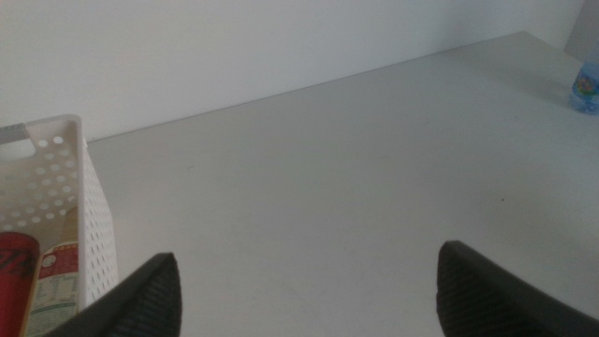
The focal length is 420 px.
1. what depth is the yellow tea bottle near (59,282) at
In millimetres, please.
Roughly 359mm.
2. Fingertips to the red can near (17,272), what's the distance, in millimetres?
Roughly 393mm.
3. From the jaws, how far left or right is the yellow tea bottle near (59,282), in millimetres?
206mm left.
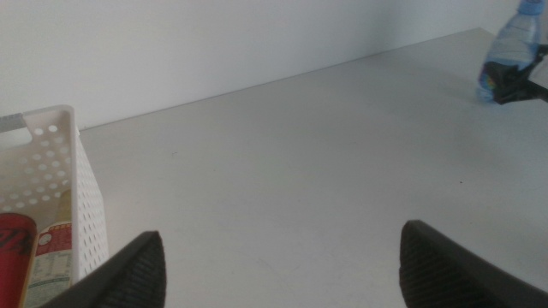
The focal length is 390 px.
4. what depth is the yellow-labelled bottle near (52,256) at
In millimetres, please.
Roughly 362mm.
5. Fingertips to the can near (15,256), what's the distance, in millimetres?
Roughly 388mm.
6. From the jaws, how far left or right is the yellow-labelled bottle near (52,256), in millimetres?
209mm left.
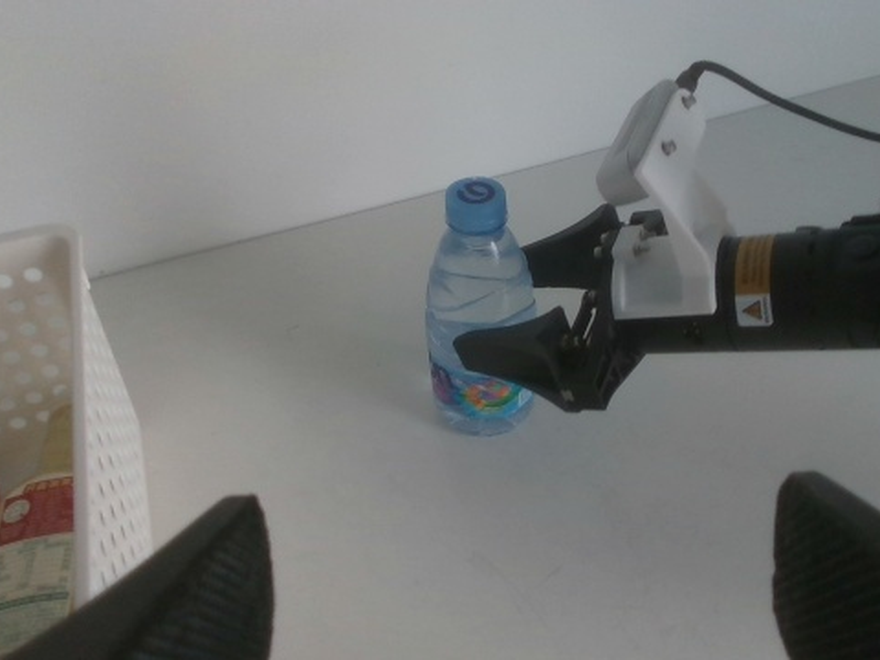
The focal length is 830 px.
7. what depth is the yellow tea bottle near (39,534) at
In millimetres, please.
Roughly 370mm.
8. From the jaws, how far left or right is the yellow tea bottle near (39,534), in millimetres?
209mm left.
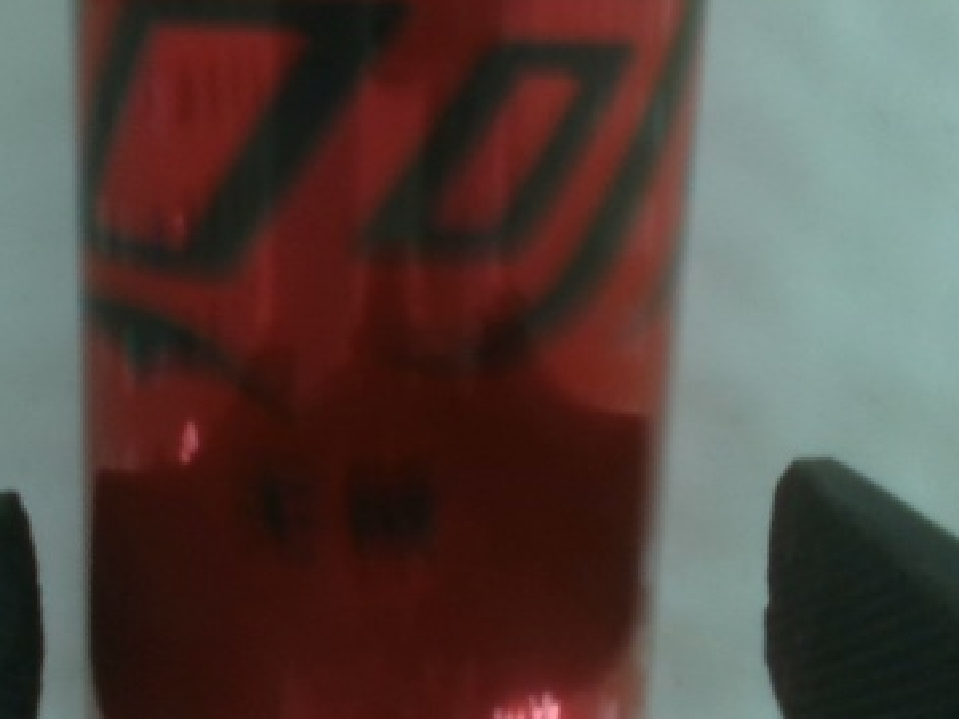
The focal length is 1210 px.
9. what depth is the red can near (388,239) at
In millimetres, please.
Roughly 94mm.
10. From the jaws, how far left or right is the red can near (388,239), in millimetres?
3mm left.
